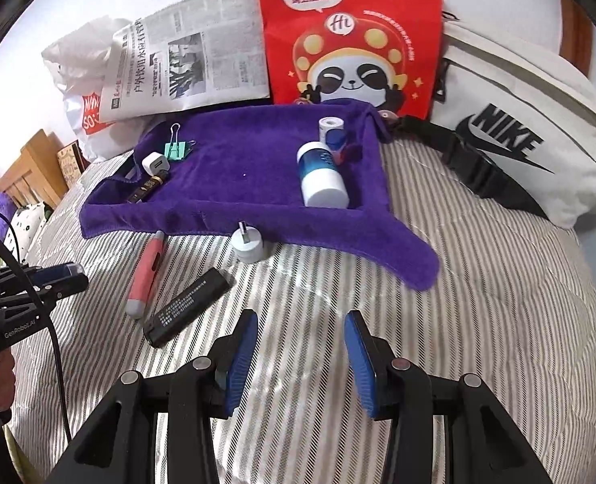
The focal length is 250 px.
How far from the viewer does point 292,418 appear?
0.123 m

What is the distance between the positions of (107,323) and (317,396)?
0.194m

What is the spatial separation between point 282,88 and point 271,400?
1.181 feet

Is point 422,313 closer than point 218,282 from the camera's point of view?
Yes

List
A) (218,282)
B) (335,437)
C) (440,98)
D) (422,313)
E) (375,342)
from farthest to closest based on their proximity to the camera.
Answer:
1. (440,98)
2. (218,282)
3. (422,313)
4. (335,437)
5. (375,342)

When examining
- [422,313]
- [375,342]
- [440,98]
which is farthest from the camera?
[440,98]

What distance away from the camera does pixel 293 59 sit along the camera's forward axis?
0.876 ft

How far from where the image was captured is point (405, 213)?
0.217 metres

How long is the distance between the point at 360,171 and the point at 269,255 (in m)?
0.132

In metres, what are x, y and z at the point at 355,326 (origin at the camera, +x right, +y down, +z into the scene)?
(0.025, 0.037, 0.103)

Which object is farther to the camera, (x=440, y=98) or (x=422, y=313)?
(x=440, y=98)

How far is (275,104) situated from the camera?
327mm

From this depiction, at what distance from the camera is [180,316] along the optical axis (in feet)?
0.532

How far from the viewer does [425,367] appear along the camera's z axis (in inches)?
5.21

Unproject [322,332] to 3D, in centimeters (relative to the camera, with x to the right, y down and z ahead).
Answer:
(1.6, 6.0, 15.7)

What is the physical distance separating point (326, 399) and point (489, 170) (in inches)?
10.66

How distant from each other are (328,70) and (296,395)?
0.349m

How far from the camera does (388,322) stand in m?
0.156

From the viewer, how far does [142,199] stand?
0.254 metres

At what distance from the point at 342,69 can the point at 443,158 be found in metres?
0.171

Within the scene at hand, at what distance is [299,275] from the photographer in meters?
0.186

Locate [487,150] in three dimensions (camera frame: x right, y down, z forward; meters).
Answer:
(0.239, -0.119, 0.232)

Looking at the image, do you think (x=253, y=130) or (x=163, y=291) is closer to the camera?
(x=163, y=291)
